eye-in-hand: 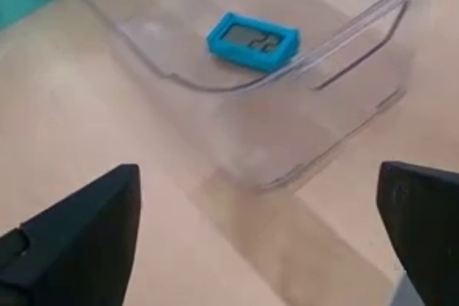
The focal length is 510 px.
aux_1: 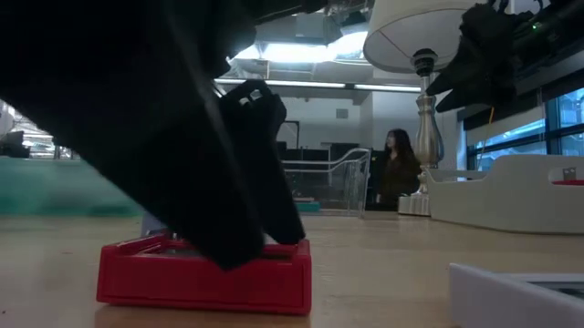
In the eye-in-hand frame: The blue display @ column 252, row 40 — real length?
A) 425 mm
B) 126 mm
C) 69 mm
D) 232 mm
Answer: C
